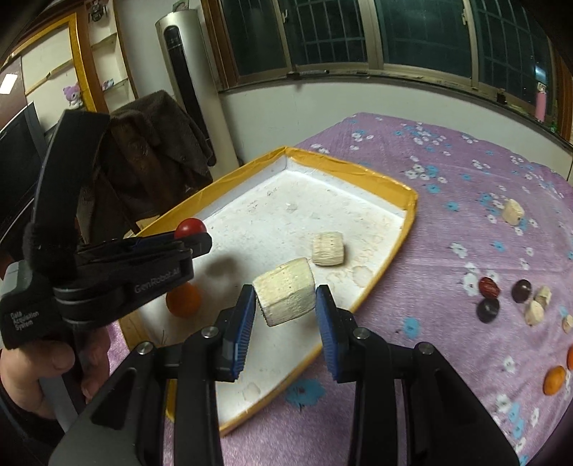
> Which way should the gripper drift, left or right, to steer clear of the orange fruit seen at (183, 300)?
right
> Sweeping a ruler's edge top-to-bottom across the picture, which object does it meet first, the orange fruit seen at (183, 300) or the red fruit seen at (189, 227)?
the red fruit
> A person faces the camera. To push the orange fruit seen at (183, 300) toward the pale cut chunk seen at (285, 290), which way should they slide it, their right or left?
left
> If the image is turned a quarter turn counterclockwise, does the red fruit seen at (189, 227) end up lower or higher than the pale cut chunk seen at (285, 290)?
lower
